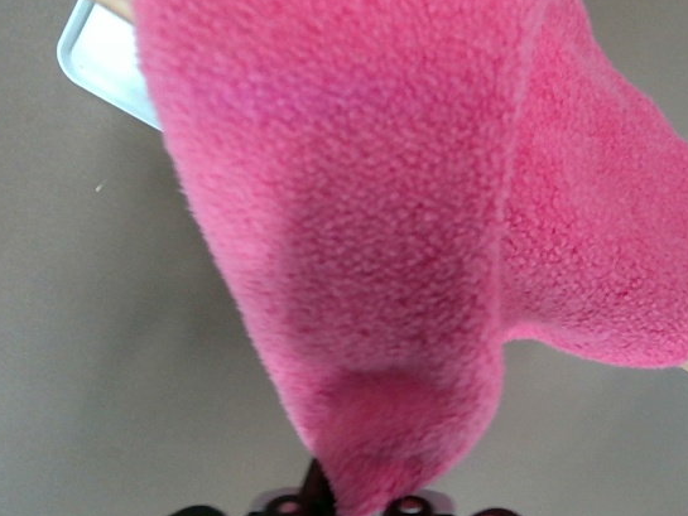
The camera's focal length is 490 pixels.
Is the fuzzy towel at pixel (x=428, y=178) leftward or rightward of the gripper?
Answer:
Going by the photo, right.
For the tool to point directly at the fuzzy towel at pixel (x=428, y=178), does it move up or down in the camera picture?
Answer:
Up, toward the fuzzy towel at pixel (x=428, y=178).
